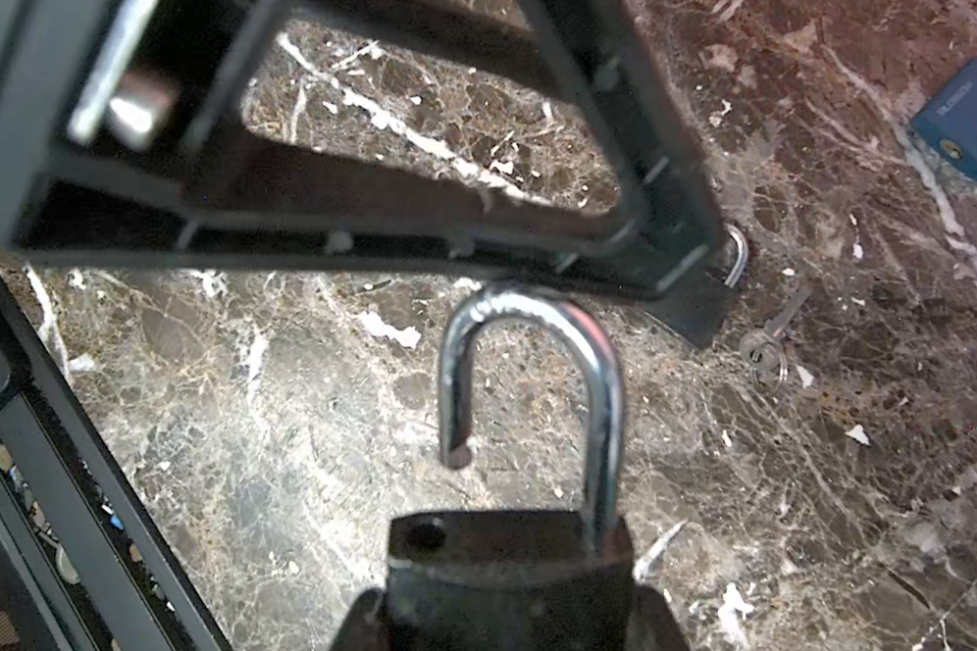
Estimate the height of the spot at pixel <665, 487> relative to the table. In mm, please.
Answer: 0 mm
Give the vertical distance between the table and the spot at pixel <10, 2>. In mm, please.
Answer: 252 mm
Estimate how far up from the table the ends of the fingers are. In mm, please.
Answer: 193 mm
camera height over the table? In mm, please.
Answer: 294 mm
